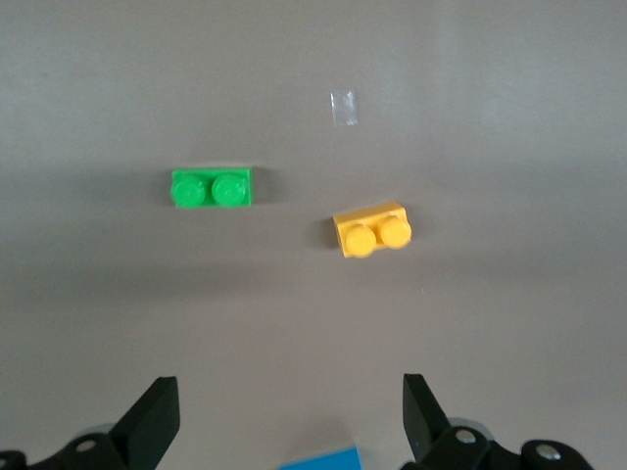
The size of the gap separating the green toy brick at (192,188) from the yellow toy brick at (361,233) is 3.0 inches.
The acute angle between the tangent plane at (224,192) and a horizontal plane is 2 deg.
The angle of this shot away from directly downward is 15 deg.
